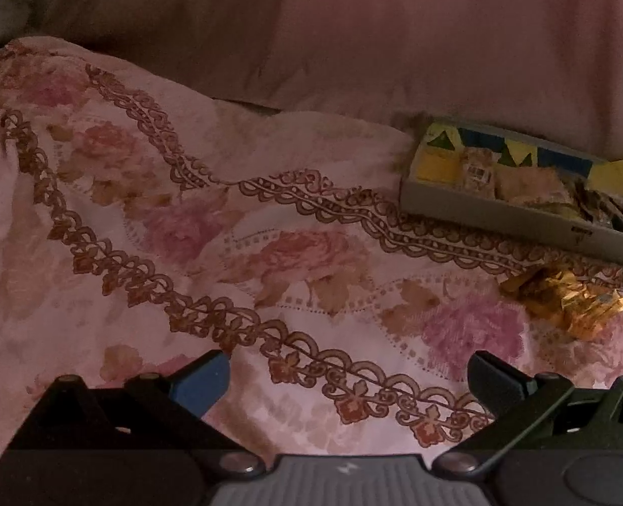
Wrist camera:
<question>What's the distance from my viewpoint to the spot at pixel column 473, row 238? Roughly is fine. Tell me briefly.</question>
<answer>34 cm from the camera.</answer>
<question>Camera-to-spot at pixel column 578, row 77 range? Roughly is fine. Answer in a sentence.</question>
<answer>I'd estimate 43 cm.</answer>
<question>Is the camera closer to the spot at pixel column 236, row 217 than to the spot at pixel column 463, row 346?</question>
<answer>nope</answer>
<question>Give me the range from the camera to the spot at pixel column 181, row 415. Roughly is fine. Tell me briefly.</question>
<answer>Roughly 8 cm from the viewpoint.</answer>
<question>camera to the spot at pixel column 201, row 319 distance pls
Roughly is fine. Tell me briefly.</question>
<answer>28 cm, roughly.</answer>
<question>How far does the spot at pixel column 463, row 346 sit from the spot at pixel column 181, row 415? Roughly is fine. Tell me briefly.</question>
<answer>Best guess: 22 cm.</answer>
